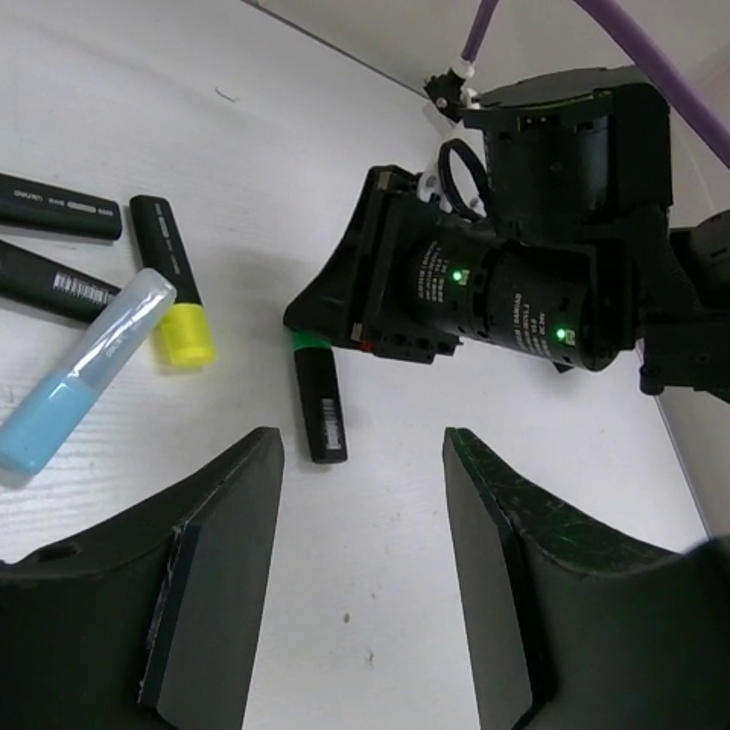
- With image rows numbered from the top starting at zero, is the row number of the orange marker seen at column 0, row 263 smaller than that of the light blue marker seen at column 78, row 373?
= yes
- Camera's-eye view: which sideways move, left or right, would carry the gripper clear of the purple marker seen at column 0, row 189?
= right
